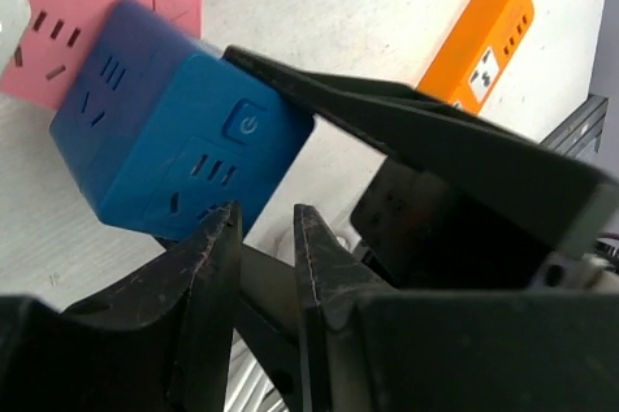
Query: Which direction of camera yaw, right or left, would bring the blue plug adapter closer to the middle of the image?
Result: left
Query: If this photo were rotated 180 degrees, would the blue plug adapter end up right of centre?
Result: yes
